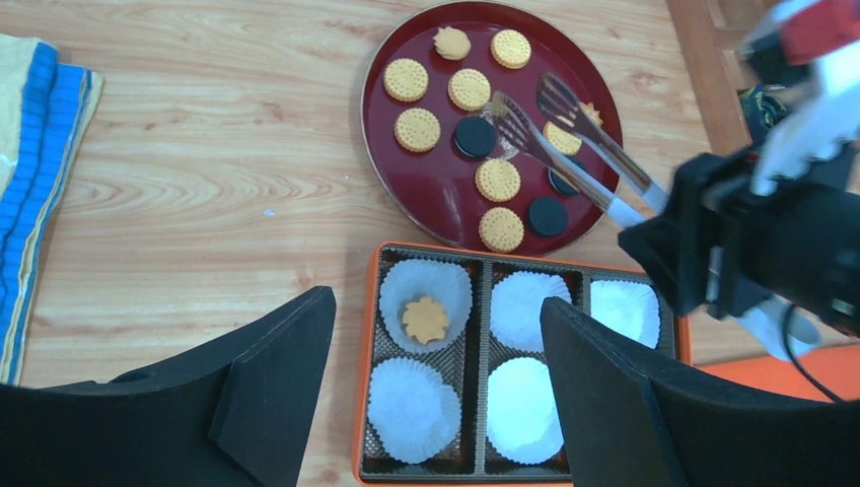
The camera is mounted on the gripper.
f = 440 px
Question: The dark red plate at (428,180) closer than 42 cm to the fingertips?
a) Yes
b) No
Answer: a

Question: In the left-right direction, how far is the black cookie at (548,213) from the fingers?
a) 11 cm to the left
b) 11 cm to the right
Answer: b

Question: how far left or right do the fingers have to go to be in line with the golden cookie at (404,76)
a) 4 cm to the left
b) 4 cm to the right
Answer: a

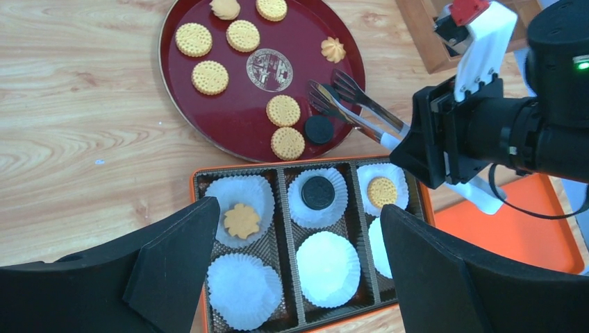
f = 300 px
Question: The tan cookie at (287,143) closer than 67 cm to the fingertips?
a) No
b) Yes
Answer: b

Question: In the left-right direction, how far is the golden cookie at (193,35) from the fingers?
a) 15 cm to the left
b) 15 cm to the right
Answer: a

Question: how far left or right do the fingers have to go to be in line with the dark red plate at (271,72)
a) 5 cm to the right
b) 5 cm to the left
Answer: b

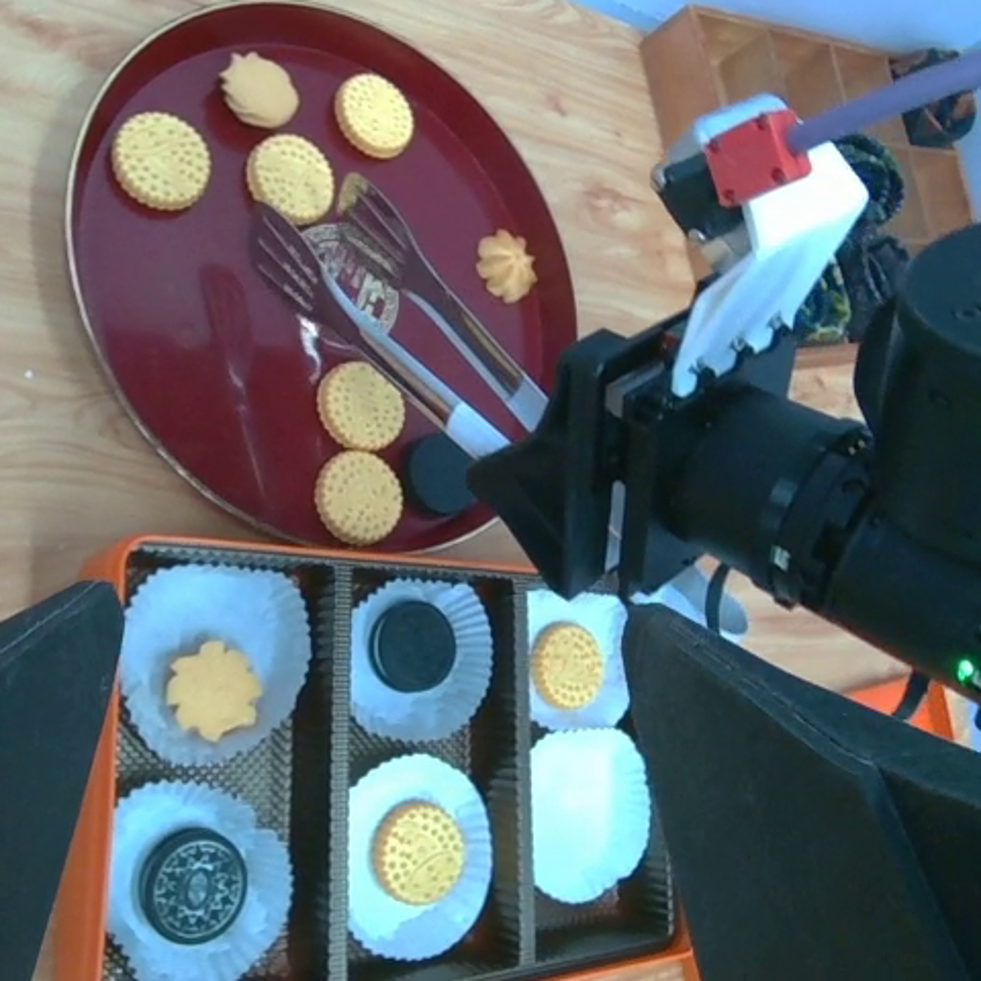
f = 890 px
Question: The dark red plate at (213,372) closer than 14 cm to the fingertips?
a) Yes
b) No
Answer: b

Question: In the left-right direction, how far is the black cookie at (411,648) from the fingers?
Answer: 2 cm to the right

Question: how far left or right do the fingers have to go to be in line with the golden cookie at (160,158)
a) 11 cm to the right
b) 11 cm to the left
Answer: b

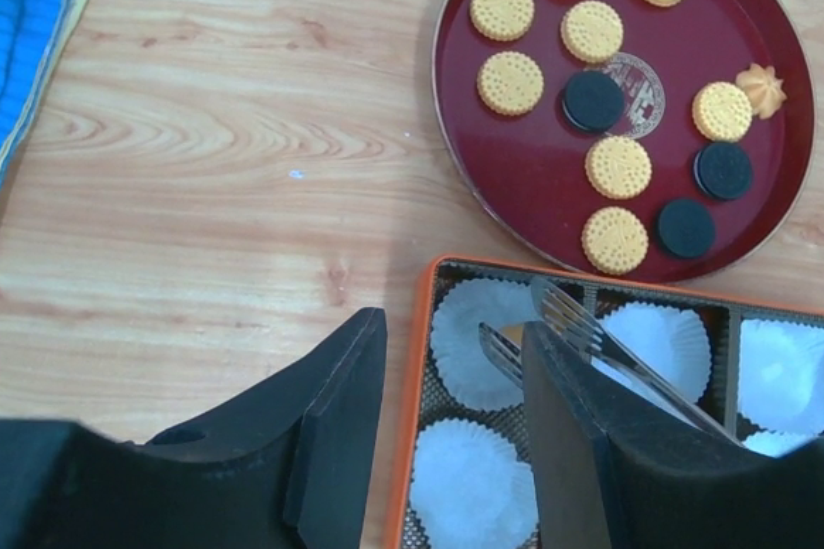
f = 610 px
Question: The black cookie at (595,102) closer than 16 cm to the fingertips?
a) No
b) Yes
Answer: a

Question: In the left-right direction, how far is the dark red plate at (695,41) from the fingers?
a) 19 cm to the right
b) 19 cm to the left
Answer: a

Question: how far left or right do the fingers have to go to be in line with the golden cookie at (616,159)
a) 11 cm to the left
b) 11 cm to the right
Answer: b

